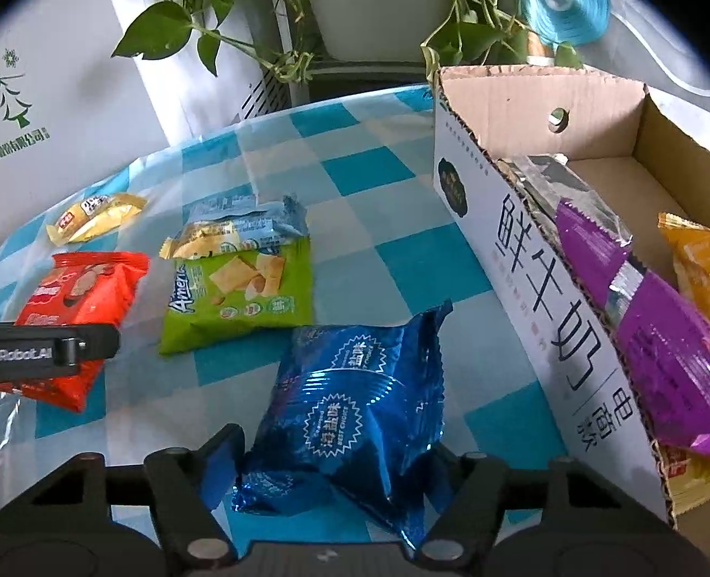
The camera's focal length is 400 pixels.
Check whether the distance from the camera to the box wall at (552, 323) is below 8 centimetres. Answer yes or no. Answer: No
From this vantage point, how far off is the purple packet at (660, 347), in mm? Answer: I'd say 93 millimetres.
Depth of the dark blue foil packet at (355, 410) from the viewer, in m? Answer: Estimated at 0.102 metres.
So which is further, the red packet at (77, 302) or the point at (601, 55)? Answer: The point at (601, 55) is deeper.
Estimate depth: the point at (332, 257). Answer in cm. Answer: Estimated at 23.2 centimetres.
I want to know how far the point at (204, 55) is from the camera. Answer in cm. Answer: Depth: 37.9 centimetres.
